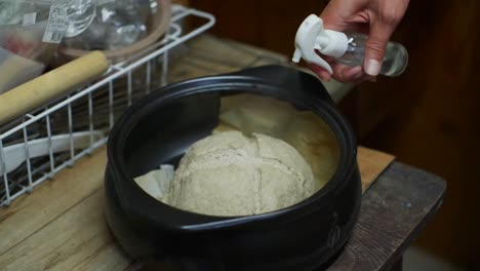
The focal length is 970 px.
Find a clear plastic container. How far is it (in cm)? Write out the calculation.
Pixel: (390, 57)
Endpoints: (347, 48), (407, 62)
Span in pixels = √((407 - 347)² + (62 - 48)²) = 62 px
True span ≈ 7.7 cm
Depth = focal length · true span / span in pixels = 970 · 7.7 / 62 = 120.5 cm
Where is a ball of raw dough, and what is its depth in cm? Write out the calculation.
Pixel: (240, 176)
Endpoints: (172, 182), (311, 171)
Span in pixels = √((311 - 172)² + (182 - 171)²) = 139 px
True span ≈ 15.2 cm
Depth = focal length · true span / span in pixels = 970 · 15.2 / 139 = 106.1 cm
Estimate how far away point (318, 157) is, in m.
1.126
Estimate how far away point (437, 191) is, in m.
1.175
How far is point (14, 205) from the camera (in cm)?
112.7
